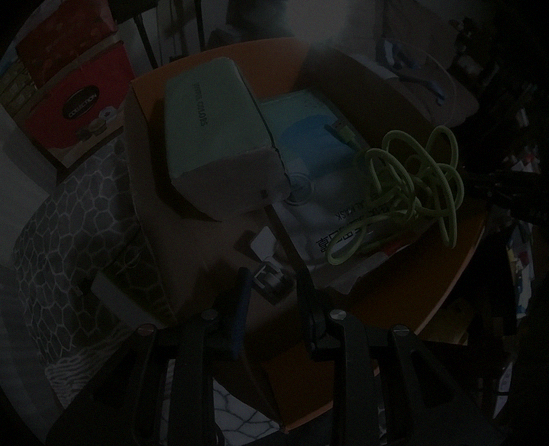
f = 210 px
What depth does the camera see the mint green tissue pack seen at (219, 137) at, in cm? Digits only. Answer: 11.7
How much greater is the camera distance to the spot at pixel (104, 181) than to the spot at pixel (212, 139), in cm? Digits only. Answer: 8.5
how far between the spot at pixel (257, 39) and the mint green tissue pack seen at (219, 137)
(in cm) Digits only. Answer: 77.3
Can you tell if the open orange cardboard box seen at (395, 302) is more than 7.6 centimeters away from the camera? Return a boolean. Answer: True
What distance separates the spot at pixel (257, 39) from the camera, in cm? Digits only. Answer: 57.0
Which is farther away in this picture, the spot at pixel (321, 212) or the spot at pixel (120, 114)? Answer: spot at pixel (120, 114)
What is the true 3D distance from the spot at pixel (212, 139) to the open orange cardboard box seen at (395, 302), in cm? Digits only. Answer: 16.7
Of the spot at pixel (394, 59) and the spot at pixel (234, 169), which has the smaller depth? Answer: spot at pixel (234, 169)
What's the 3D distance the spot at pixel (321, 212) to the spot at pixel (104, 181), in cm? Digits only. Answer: 25.8
